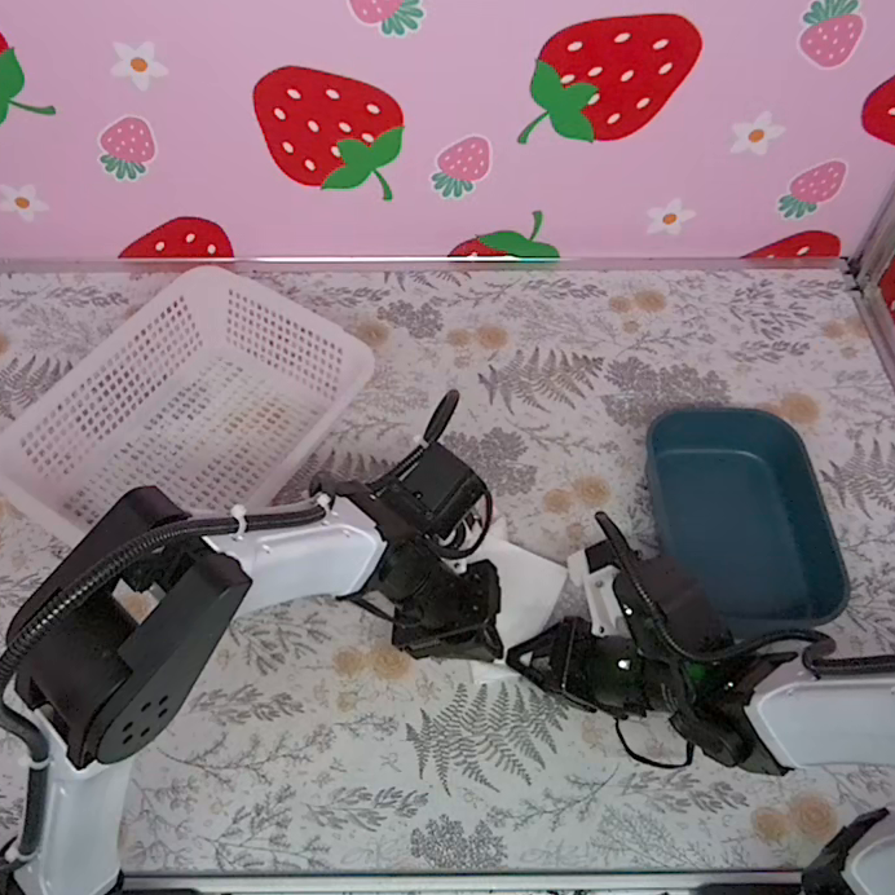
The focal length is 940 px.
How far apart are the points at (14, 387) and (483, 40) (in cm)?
67.2
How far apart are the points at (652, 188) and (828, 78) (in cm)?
22.7
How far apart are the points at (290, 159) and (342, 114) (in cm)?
9.2
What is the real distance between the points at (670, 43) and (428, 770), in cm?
79.7
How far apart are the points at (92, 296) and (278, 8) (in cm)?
44.6
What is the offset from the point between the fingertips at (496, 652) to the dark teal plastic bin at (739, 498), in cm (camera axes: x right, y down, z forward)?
27.6, -12.8, 11.6
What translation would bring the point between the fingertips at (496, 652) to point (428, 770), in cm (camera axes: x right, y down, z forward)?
-6.7, 9.0, -5.0
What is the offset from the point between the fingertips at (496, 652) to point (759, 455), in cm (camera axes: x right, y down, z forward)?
30.6, -17.2, 13.6
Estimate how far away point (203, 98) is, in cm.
109.5
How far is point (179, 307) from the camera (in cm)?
108.9
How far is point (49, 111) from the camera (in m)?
1.112
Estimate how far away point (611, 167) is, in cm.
116.4
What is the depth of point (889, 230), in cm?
122.1
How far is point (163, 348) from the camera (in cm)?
108.0
